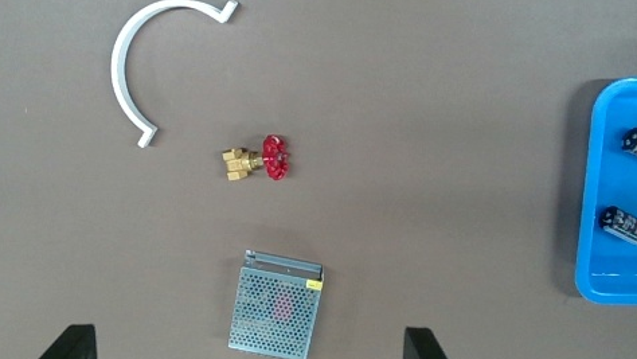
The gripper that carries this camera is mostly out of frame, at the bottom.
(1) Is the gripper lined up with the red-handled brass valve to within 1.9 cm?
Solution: no
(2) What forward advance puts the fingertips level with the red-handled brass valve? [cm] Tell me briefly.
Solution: Around 44.7 cm forward.
